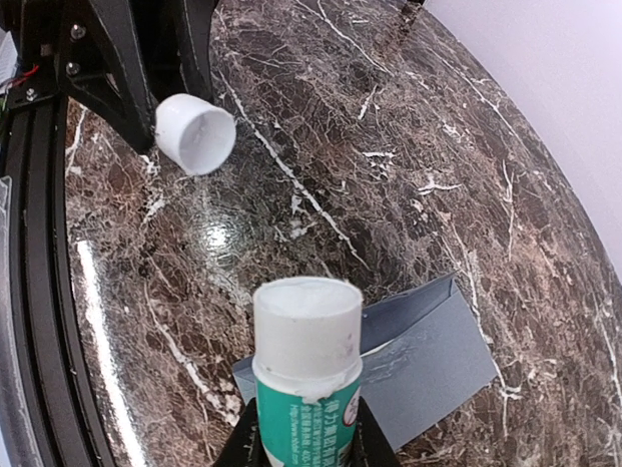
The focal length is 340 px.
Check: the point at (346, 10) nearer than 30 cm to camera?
no

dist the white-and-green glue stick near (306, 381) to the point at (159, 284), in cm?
21.7 cm

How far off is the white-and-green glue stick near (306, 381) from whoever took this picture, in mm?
58 mm

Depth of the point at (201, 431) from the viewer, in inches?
8.0 in

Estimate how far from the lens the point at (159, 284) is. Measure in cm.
24.2 cm

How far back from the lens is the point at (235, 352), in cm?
23.6 cm

